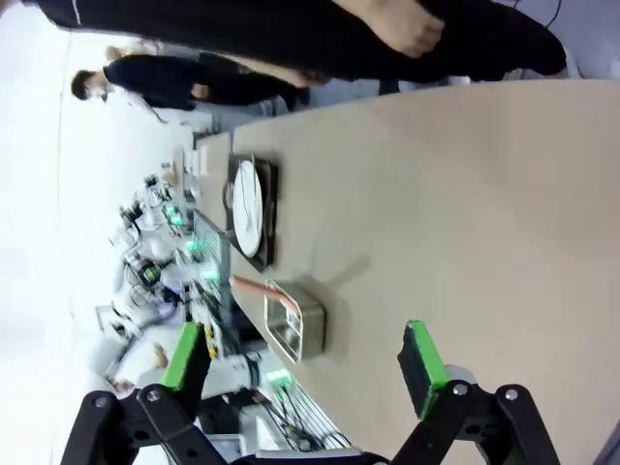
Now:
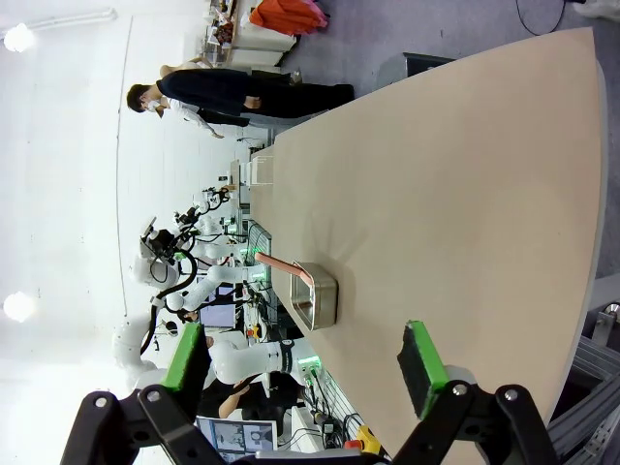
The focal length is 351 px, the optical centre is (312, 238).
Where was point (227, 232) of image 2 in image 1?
[170, 222]
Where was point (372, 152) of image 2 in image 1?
[379, 170]
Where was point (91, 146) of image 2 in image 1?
[32, 134]
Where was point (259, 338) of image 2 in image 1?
[212, 340]
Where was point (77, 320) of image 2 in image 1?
[21, 319]
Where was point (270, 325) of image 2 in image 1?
[224, 327]
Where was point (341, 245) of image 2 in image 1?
[330, 269]
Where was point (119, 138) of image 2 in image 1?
[61, 124]
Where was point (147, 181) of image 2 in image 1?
[89, 170]
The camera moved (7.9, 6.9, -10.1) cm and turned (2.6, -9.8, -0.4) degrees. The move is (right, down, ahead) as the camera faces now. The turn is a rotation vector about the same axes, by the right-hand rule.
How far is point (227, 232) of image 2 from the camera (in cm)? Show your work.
Same point in image 1: (170, 222)
Lens distortion: too large to triangulate
Depth ~ 399.1 cm
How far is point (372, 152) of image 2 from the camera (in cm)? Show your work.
Same point in image 1: (379, 170)
Lens distortion: small
With the camera's turn undone = (379, 170) rotated by (-2.6, 9.8, 0.4) degrees = (444, 184)
Disparity in x = 444 - 372 = 72 px
Pixels from centre = 444 - 312 = 132 px
Depth = (focal length * move right - pixels from centre * move ahead) / disparity = (351 * 7.9 - 132 * (-10.1)) / 72 = (2772.9 - (-1333.2)) / 72 = 4106.1 / 72 = 57.0 cm
